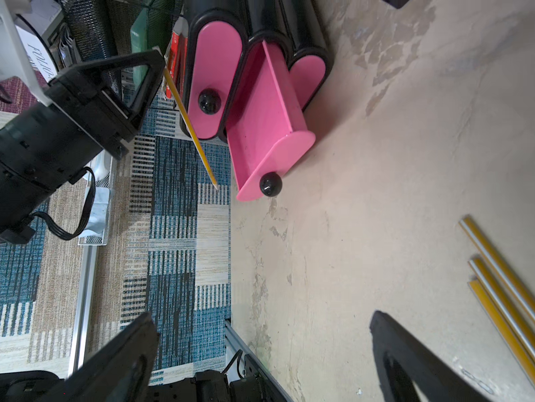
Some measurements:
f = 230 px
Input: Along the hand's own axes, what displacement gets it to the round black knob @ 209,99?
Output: Left 7.3 centimeters / up 6.4 centimeters / forward 26.3 centimeters.
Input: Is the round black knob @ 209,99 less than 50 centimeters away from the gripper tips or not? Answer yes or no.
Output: Yes.
